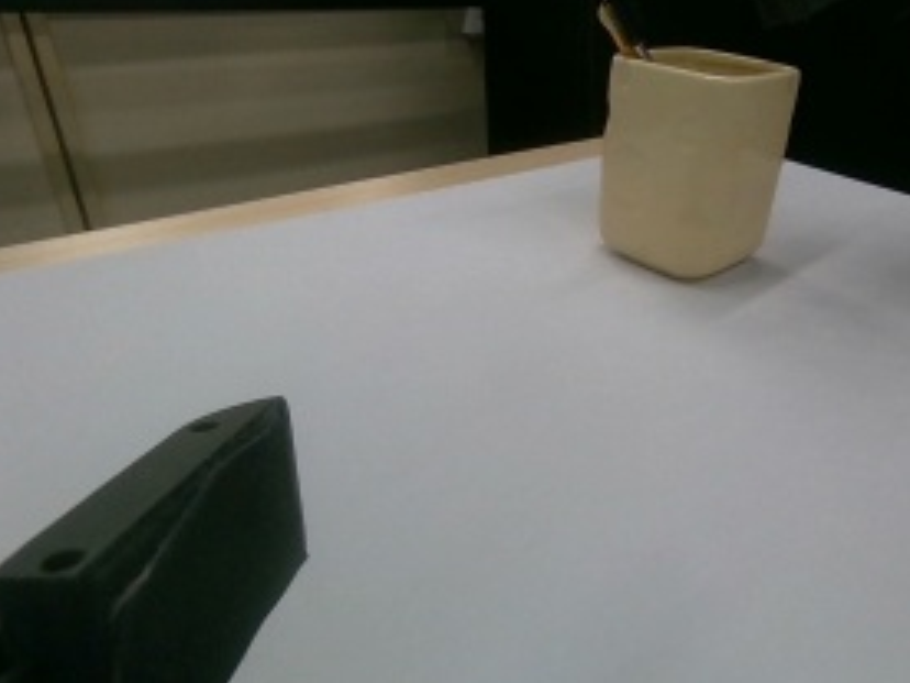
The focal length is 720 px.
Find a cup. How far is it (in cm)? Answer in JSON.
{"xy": [700, 103], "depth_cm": 34.7}
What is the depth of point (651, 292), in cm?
38.9
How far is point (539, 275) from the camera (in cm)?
39.6
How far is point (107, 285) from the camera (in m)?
0.35
